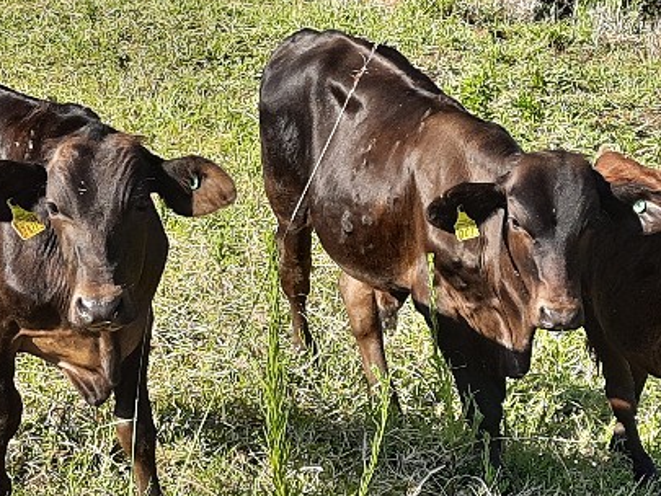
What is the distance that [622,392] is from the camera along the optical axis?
6016mm

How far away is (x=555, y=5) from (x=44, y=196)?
11.5 metres

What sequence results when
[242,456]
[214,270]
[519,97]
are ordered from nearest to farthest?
[242,456] < [214,270] < [519,97]

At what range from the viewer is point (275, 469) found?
3.76m

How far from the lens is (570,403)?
6.66m

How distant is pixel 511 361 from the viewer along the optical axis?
18.0 ft

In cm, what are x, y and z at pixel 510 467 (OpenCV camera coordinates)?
(77, 94, 561)

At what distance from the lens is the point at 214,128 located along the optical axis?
34.6 ft

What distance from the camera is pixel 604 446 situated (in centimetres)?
628

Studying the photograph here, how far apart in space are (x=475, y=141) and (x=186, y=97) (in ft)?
19.6

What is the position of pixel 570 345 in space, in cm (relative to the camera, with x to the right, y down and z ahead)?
(133, 54, 728)

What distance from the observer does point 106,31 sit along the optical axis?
42.3ft

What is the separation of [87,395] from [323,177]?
2.08 metres

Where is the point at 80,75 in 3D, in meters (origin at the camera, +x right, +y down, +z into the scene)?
(-2.21, -1.52, 11.71)

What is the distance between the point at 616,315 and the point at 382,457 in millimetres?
1299

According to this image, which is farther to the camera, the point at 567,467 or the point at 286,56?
the point at 286,56

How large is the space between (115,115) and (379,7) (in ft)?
14.6

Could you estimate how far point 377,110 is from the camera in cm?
638

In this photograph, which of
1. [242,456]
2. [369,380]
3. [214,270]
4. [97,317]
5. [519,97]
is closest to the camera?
[97,317]

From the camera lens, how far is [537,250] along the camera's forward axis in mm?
4928

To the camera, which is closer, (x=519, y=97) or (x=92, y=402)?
(x=92, y=402)

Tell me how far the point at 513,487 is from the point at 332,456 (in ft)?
2.53

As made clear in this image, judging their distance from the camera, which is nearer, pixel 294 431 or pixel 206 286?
pixel 294 431
